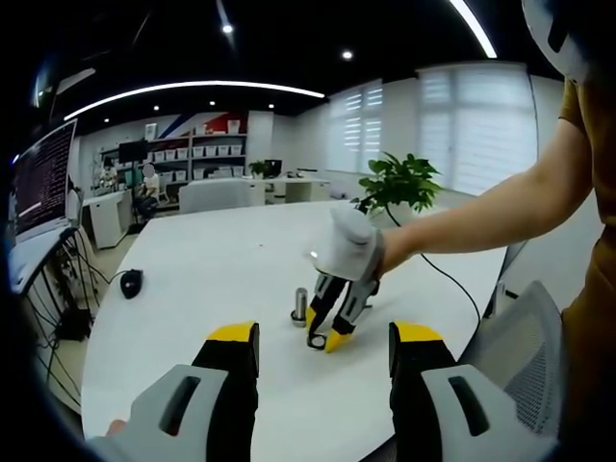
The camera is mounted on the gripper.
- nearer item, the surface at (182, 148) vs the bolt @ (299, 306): the bolt @ (299, 306)
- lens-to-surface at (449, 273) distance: 503 mm
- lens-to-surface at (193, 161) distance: 3620 mm
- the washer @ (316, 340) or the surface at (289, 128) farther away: the surface at (289, 128)
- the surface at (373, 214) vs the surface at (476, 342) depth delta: 690 mm
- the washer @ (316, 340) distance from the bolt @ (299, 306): 60 mm
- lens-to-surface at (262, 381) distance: 208 mm
